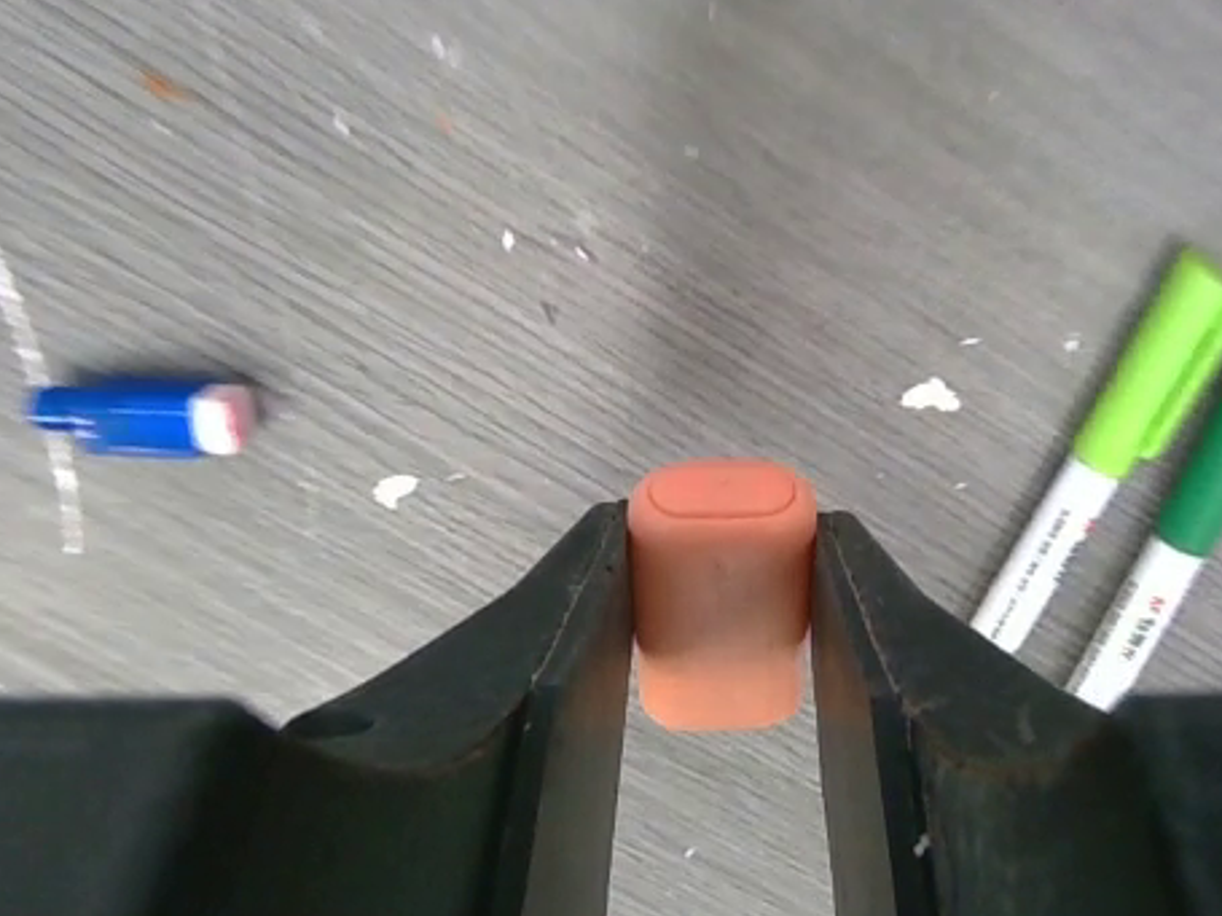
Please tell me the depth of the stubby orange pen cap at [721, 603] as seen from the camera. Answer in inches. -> about 5 inches
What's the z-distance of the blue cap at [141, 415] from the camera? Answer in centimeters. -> about 19 centimeters
